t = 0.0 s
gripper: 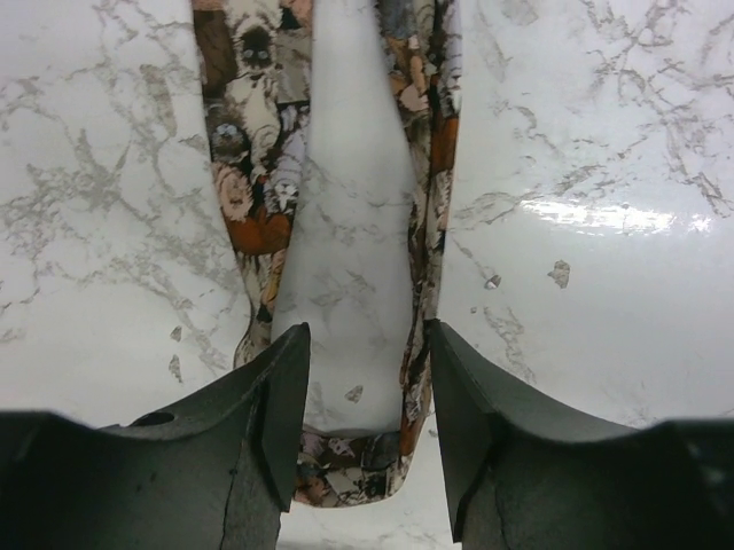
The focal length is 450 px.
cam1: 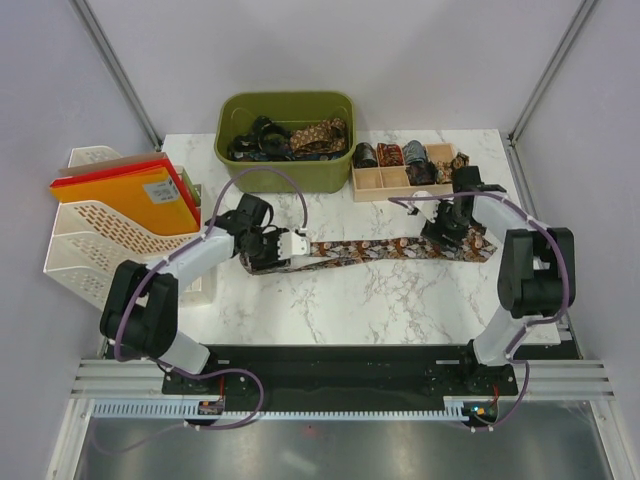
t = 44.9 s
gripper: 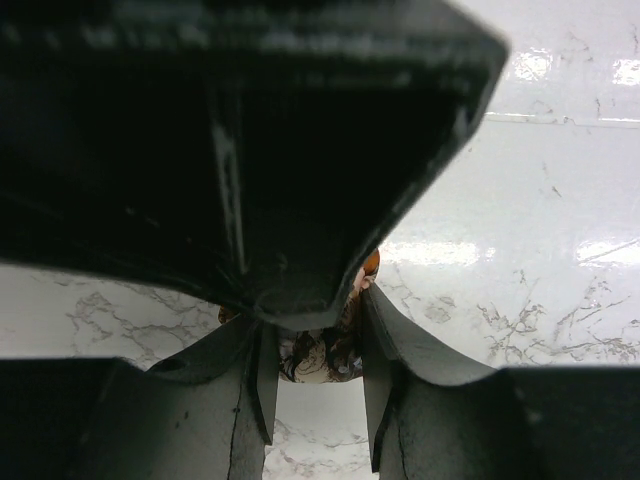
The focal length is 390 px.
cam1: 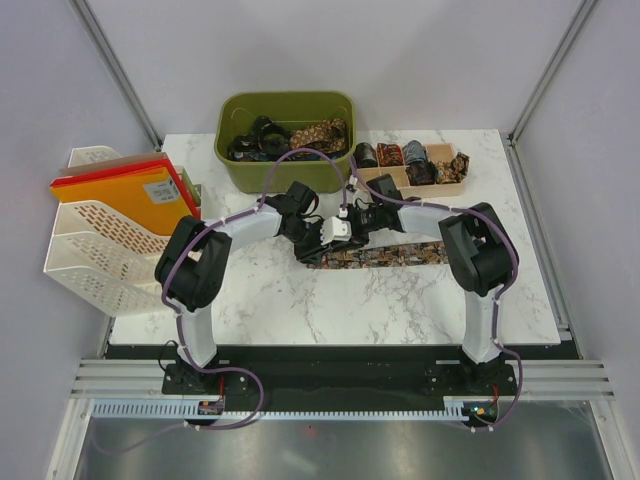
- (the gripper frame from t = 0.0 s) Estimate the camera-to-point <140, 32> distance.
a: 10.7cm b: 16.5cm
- b
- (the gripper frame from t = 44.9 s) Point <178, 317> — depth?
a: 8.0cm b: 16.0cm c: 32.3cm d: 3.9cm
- b
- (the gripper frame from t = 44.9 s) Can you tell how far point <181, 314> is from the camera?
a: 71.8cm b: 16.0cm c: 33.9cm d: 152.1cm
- b
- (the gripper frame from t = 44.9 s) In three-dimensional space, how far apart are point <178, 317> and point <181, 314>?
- 0.2cm.
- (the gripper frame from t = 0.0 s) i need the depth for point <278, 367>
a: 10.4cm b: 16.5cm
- a
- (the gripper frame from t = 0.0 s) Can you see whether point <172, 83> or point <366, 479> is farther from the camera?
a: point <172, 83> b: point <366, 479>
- b
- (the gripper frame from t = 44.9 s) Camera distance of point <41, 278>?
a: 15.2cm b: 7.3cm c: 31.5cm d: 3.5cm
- a
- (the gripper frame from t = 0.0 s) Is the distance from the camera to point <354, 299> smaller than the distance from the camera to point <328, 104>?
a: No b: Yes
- a
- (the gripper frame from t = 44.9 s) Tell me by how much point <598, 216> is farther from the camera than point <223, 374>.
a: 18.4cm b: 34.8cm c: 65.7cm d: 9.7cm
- d
